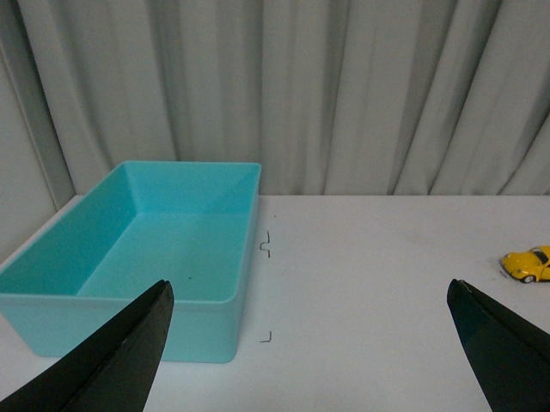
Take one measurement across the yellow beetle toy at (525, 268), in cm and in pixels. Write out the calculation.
True span: about 4.2 cm
Edge pixels: (524, 251), (526, 282)
Span in pixels = sqrt((526 - 524)^2 + (282 - 251)^2) = 31 px
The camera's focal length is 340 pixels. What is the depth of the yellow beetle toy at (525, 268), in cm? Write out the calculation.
Depth = focal length * true span / span in pixels = 340 * 4.2 / 31 = 46.1 cm
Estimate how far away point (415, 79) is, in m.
0.548
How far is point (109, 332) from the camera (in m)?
0.076
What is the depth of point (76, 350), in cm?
6.9
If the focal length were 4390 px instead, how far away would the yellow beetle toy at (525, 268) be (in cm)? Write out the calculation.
Depth = focal length * true span / span in pixels = 4390 * 4.2 / 31 = 594.8 cm
